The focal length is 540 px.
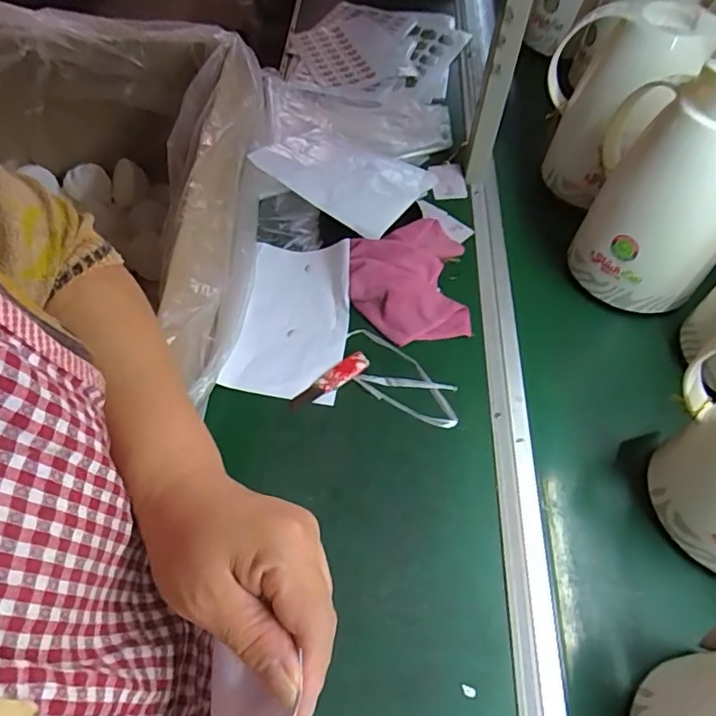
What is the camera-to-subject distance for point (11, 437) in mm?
192

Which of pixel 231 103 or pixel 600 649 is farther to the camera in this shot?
pixel 231 103

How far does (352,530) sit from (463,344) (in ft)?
0.888

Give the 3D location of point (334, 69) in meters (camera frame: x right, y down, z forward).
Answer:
(-0.045, -0.537, 1.026)

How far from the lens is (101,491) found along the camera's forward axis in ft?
0.742

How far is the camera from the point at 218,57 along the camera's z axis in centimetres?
80.3

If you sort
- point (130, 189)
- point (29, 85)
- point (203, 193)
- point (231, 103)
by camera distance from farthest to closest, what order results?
point (130, 189), point (29, 85), point (231, 103), point (203, 193)

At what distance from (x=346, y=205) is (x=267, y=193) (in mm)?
131

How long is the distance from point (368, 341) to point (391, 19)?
0.813 metres

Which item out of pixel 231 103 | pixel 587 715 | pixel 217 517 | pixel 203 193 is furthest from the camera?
pixel 231 103

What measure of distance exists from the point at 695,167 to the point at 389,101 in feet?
1.795

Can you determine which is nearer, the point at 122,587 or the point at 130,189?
the point at 122,587

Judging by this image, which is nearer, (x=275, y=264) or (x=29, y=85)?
(x=275, y=264)

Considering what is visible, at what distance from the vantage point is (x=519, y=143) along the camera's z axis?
89.0 centimetres

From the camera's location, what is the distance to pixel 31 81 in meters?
0.863

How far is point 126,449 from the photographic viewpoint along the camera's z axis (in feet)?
0.872

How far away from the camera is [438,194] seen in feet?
2.753

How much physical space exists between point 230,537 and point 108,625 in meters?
0.072

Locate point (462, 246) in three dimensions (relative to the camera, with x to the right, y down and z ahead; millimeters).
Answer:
(147, -158, 778)

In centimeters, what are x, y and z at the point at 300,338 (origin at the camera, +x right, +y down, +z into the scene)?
(-7.3, -2.4, 67.8)

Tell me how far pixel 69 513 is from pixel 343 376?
445mm

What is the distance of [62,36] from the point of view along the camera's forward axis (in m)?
0.826

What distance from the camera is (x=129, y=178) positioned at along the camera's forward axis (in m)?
1.007
